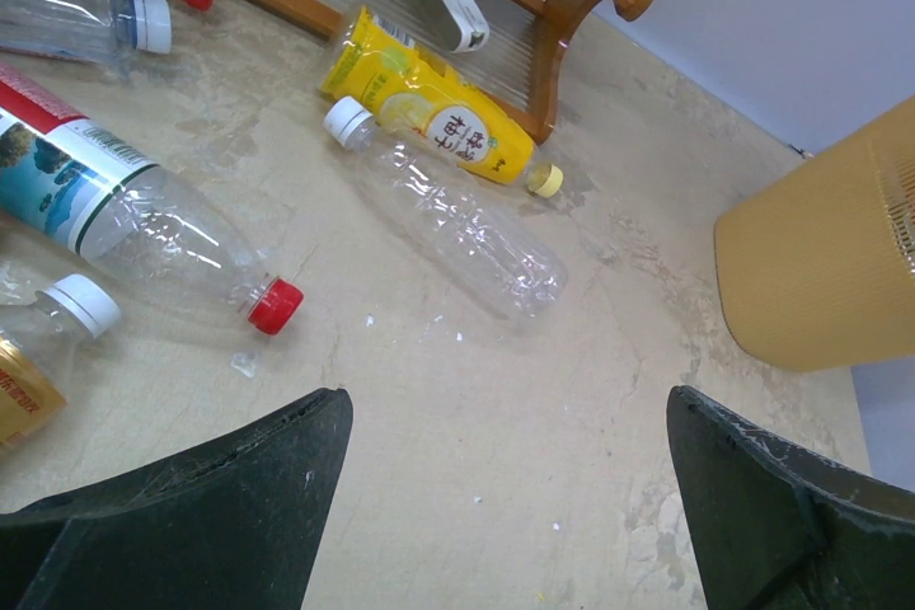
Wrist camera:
**Would moving the gripper 58 centimetres in its pointing direction leave it still before the yellow bottle at 432,107?
[A] Yes
[B] No**
B

**Estimate depth: the red-capped bottle at 140,216.
[A] 27.3 centimetres
[B] 16.6 centimetres
[C] 44.7 centimetres**
A

**what's the side-to-side gap from the fingers to the red-capped bottle at 140,216
[A] left: 19.1 centimetres
[B] right: 19.1 centimetres**
A

**Would you say the yellow bottle at 432,107 is left or right of the gripper?
[A] right
[B] left**
B

